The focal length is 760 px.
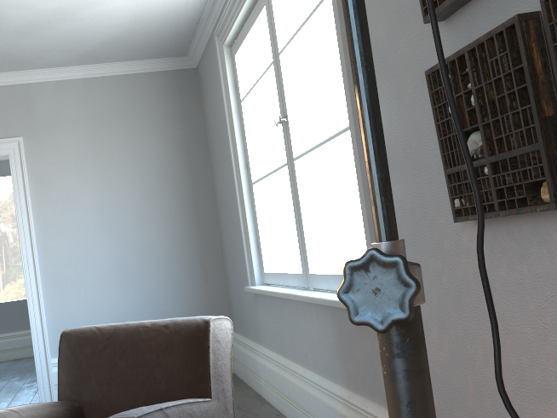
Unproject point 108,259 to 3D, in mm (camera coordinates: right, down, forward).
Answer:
(-1429, 426, 6278)

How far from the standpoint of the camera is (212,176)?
21.3 ft

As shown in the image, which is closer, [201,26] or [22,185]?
[201,26]

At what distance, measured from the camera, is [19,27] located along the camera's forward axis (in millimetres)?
5108

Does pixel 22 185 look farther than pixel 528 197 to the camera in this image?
Yes

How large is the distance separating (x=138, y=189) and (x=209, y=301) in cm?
113

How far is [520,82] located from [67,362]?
2.24 meters

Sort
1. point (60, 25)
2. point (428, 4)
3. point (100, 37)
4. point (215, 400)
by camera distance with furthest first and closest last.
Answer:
point (100, 37) → point (60, 25) → point (215, 400) → point (428, 4)

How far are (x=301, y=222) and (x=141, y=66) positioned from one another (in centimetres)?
309

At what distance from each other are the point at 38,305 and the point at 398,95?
4497mm

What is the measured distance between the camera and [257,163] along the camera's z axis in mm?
5169

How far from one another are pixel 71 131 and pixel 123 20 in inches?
53.6

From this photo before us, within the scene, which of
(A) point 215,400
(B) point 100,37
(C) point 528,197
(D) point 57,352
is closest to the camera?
(C) point 528,197

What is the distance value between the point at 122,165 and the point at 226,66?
1.65 metres

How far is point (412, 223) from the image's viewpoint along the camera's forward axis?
8.05 feet

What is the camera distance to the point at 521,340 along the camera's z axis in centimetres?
189

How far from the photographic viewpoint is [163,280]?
6366 mm

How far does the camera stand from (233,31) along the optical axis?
4.89 metres

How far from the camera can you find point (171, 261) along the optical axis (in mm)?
6393

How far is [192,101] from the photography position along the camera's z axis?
6540mm

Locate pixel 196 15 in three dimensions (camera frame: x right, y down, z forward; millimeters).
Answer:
(-592, -1386, 5436)

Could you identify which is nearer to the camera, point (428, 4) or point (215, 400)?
point (428, 4)

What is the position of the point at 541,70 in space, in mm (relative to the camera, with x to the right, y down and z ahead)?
(544, -287, 1605)
